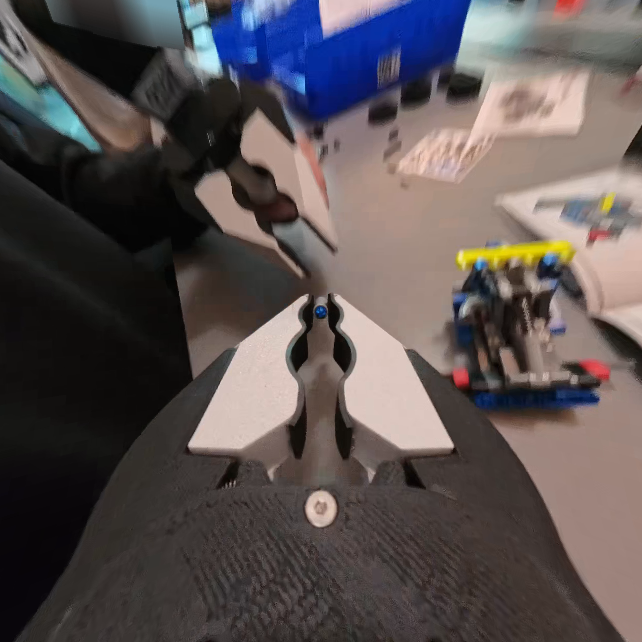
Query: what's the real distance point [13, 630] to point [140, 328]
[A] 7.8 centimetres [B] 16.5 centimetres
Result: B
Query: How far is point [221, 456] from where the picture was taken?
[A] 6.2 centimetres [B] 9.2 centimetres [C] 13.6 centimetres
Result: A
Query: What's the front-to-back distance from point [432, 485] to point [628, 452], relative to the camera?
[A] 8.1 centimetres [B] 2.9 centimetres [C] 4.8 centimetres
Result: A
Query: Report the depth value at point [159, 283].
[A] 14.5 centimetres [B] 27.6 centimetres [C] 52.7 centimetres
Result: B
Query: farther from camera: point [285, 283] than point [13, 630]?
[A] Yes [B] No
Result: A
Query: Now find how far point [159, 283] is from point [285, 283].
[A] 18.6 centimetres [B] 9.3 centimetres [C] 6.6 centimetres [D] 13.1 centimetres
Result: D
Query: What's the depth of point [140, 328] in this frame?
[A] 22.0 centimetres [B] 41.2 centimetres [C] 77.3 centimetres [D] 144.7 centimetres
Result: A
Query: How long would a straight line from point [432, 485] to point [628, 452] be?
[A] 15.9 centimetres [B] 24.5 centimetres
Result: A
